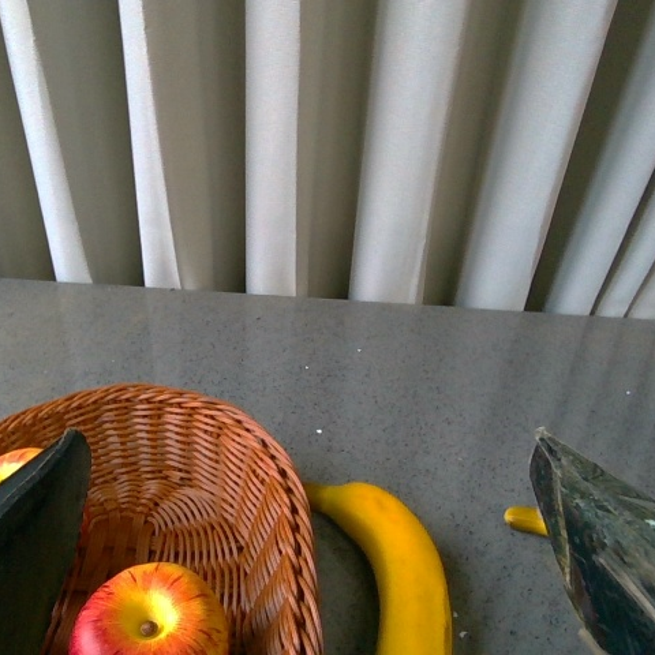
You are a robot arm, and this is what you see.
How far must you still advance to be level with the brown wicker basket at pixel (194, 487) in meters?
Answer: 0.207
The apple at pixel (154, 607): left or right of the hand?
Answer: left
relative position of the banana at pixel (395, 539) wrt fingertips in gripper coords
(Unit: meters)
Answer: right by 0.077, down by 0.206, forward by 0.148
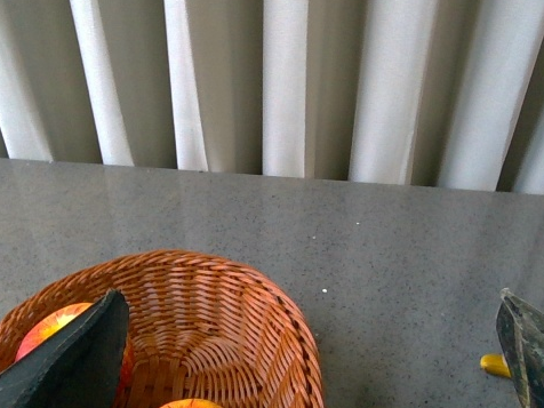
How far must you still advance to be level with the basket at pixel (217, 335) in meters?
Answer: 0.210
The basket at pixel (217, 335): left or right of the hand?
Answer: left
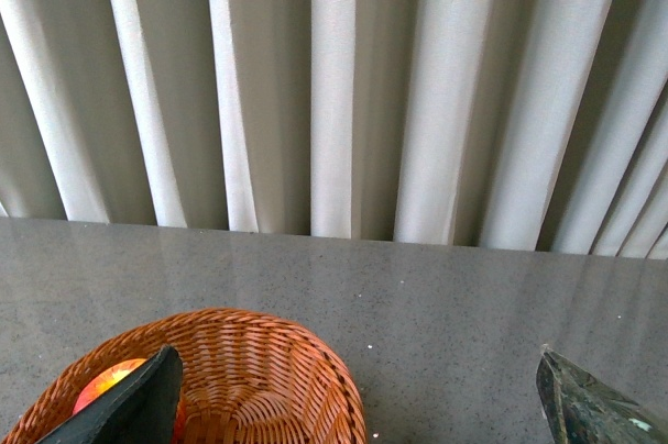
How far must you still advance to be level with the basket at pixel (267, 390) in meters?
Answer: 0.210
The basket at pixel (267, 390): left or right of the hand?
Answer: left
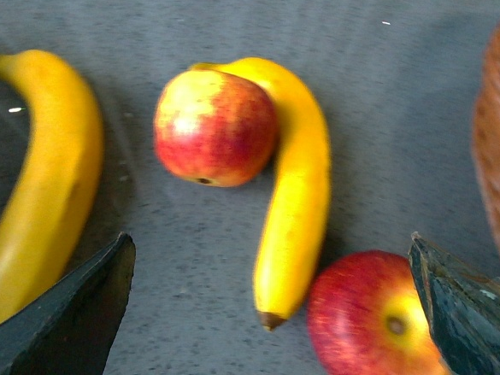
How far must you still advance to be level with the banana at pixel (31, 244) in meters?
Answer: 0.058
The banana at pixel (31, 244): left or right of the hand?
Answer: left
